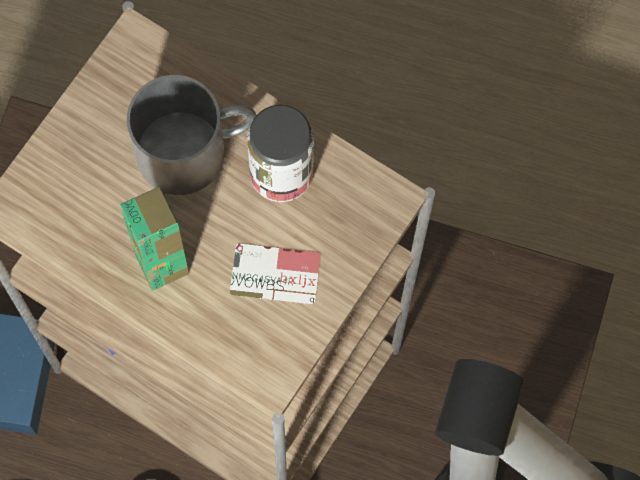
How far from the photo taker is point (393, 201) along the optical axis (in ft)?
6.151

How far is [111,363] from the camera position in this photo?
2.293 metres

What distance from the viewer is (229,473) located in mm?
2487

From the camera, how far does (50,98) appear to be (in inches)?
129.98

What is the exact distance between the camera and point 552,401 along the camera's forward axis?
2537mm

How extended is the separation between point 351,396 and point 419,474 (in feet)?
0.462

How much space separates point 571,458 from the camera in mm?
1994

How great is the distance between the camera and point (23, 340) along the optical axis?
248.4 centimetres

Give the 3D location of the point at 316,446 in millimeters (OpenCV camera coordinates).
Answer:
(-5, 281, 2498)

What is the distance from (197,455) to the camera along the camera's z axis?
8.180 feet

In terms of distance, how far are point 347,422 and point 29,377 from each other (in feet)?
1.432

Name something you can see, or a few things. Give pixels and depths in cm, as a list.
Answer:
- mug (180, 132): 188.9 cm
- jar (280, 153): 175.9 cm

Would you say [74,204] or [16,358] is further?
[16,358]

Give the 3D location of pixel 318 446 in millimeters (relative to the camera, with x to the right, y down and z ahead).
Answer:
(-2, 281, 2498)

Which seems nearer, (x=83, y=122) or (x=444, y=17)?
(x=83, y=122)

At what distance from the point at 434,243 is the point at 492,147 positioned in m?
0.720

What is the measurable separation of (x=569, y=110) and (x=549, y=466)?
4.698 ft

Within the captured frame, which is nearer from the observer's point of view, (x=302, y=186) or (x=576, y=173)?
(x=302, y=186)
